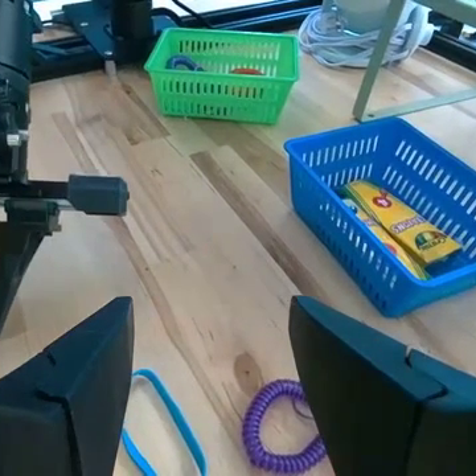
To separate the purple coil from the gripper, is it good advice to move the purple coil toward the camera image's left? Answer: no
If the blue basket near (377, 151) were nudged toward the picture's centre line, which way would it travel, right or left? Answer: left
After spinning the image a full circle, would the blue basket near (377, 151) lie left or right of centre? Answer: right
